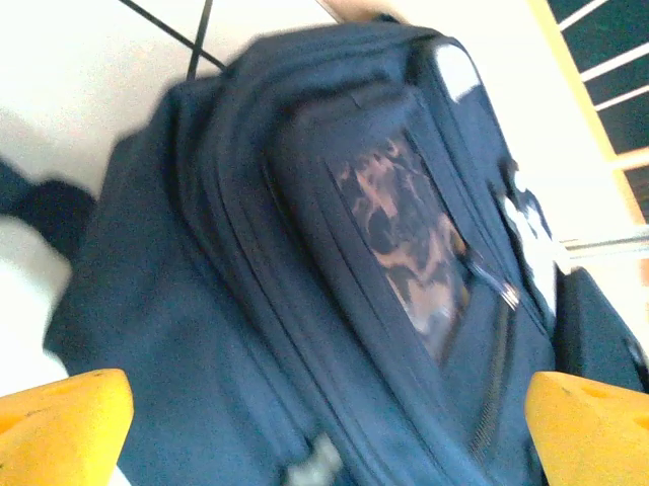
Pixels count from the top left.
The depth of the surface at column 272, row 235 is 117 mm.
Of the surface at column 229, row 109 and the surface at column 581, row 47, the more remote from the camera is the surface at column 581, row 47.
Measured point to point, the surface at column 231, row 454 and the surface at column 30, row 426 are 59 mm apart.
Judging by eye, the surface at column 231, row 454 is 111 mm from the camera.
The distance from the surface at column 145, row 383 to the surface at column 229, row 109 is 81 mm.
The image puts the surface at column 53, row 241 at a depth of 138 mm.
Going straight from the surface at column 272, row 235 to the surface at column 53, row 241 covers 82 mm.
